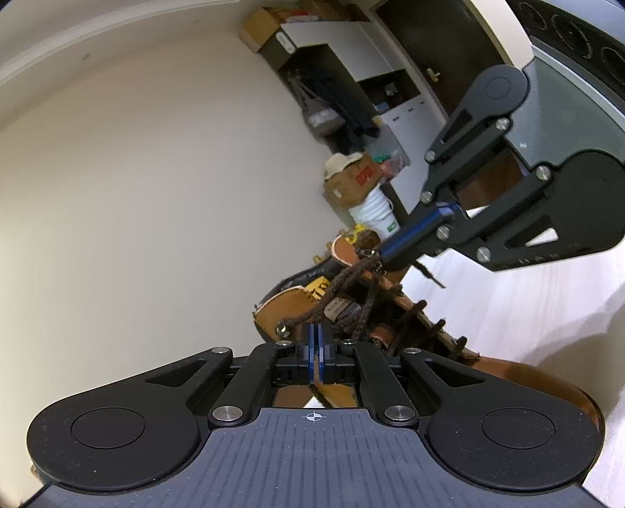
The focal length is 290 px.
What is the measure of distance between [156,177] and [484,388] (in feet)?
6.17

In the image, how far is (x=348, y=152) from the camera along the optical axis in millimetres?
2460

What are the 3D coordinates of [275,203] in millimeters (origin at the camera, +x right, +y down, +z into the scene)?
(-264, -359, 2040)

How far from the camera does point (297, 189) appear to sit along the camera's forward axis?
2.16 metres

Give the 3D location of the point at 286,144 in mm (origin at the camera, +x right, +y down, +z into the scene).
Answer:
(-205, -849, 2158)

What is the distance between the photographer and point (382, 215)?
218.1 centimetres

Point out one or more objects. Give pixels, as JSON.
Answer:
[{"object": "soft braided lace", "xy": [344, 285]}]

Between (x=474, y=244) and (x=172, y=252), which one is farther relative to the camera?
(x=172, y=252)

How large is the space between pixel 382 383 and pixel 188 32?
260.1cm

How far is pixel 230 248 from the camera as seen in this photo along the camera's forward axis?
1.81 m

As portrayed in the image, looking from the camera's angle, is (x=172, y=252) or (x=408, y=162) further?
(x=408, y=162)

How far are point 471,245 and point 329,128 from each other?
2.37 m

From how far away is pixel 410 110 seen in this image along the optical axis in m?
2.67

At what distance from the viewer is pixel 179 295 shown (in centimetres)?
159.2

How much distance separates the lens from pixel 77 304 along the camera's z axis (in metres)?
1.22

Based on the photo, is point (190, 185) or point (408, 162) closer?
point (190, 185)

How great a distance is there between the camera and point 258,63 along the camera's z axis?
6.881 ft

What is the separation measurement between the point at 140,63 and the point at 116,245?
4.344ft
